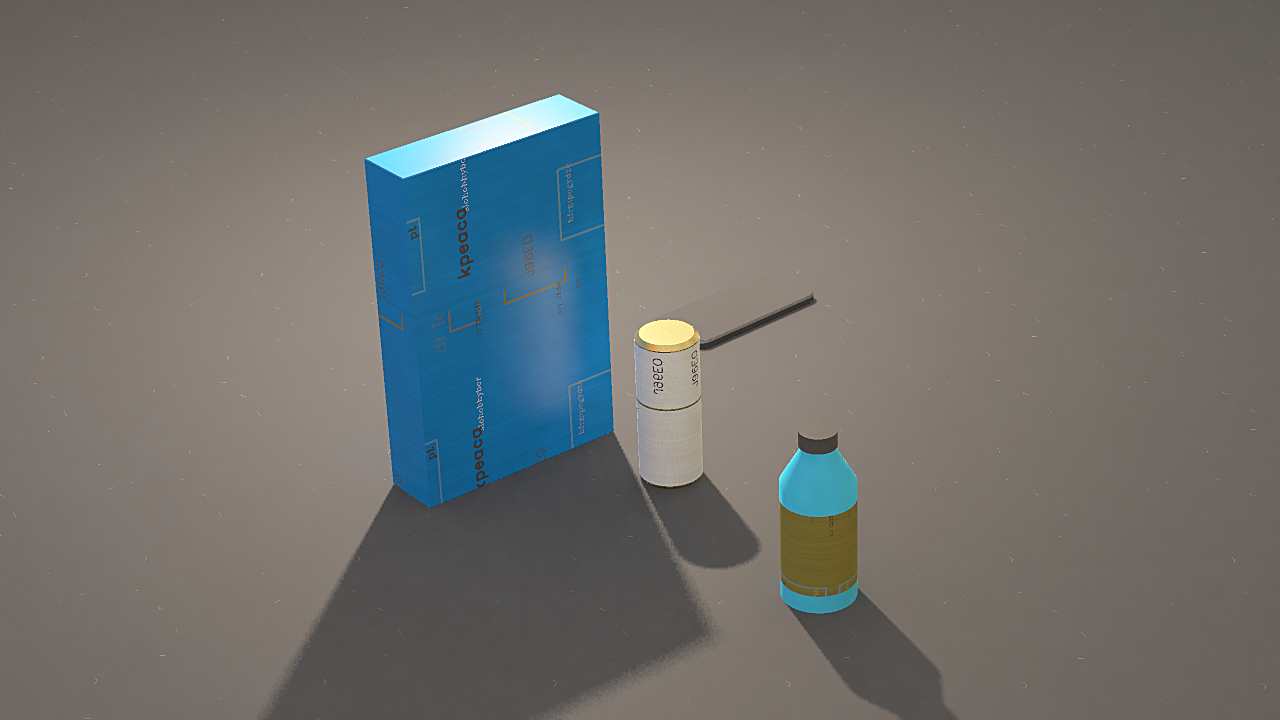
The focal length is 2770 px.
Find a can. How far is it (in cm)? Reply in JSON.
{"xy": [668, 403], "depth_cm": 224.1}
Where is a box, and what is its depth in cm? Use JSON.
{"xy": [492, 296], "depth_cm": 223.1}
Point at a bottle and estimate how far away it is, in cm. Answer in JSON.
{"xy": [818, 523], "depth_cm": 207.3}
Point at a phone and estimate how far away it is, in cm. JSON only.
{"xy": [740, 307], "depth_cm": 255.4}
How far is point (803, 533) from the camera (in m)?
2.081
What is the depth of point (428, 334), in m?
2.202
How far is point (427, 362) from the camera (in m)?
2.212
